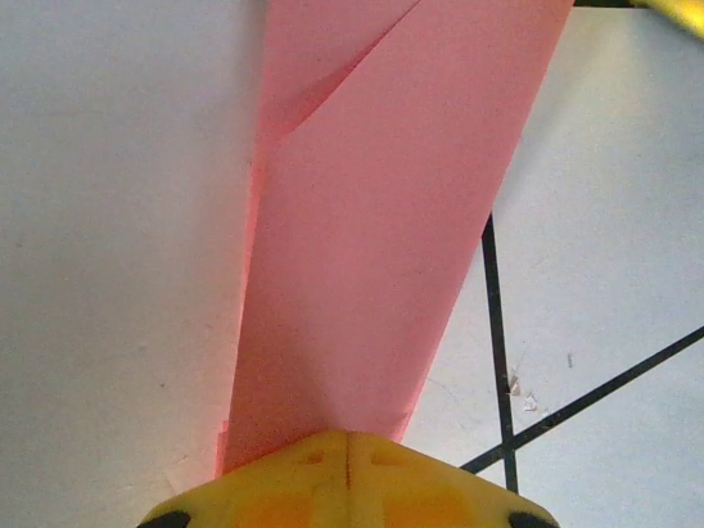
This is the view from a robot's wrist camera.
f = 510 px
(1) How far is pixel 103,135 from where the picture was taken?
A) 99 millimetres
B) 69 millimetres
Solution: B
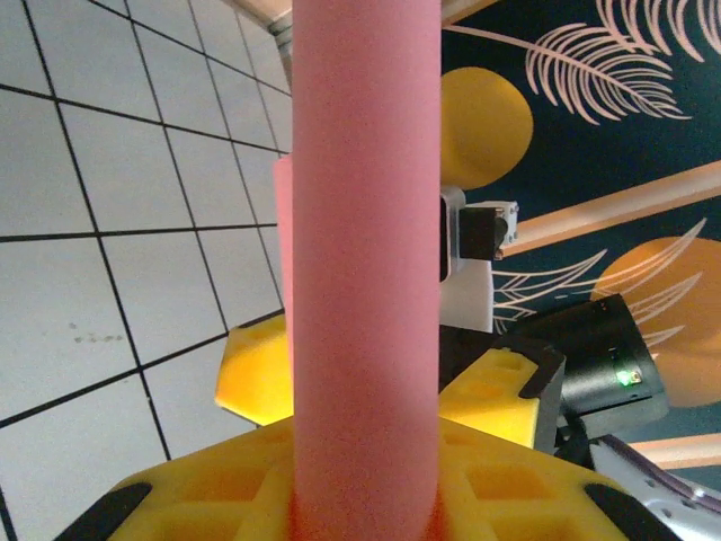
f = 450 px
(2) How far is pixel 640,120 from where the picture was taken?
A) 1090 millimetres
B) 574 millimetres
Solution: B
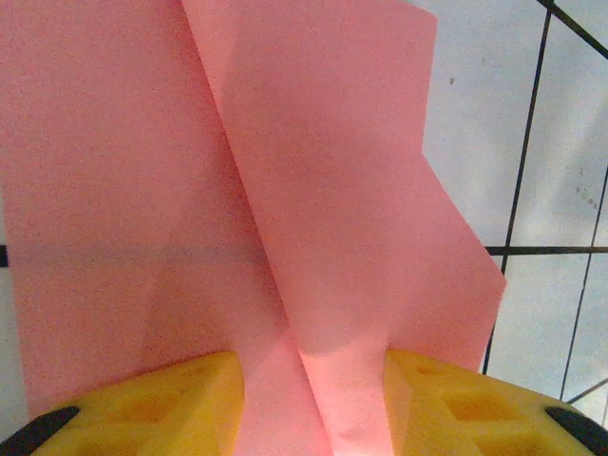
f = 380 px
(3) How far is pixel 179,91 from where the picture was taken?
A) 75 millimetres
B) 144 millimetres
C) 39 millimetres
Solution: A
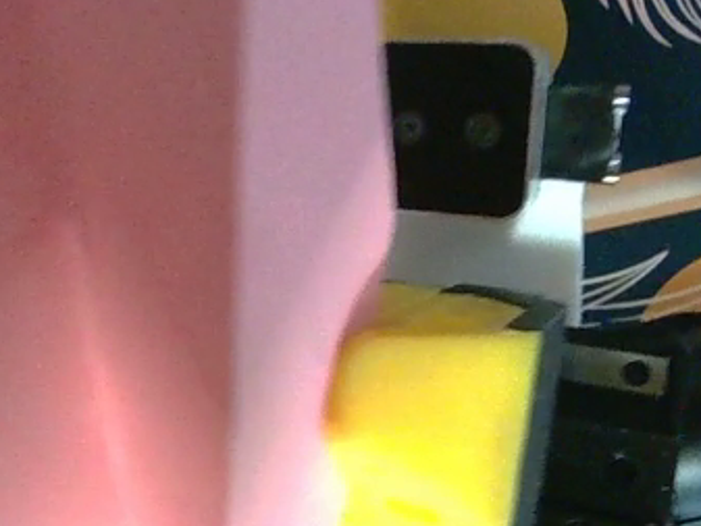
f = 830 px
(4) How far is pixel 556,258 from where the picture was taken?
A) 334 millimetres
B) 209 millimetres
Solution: B
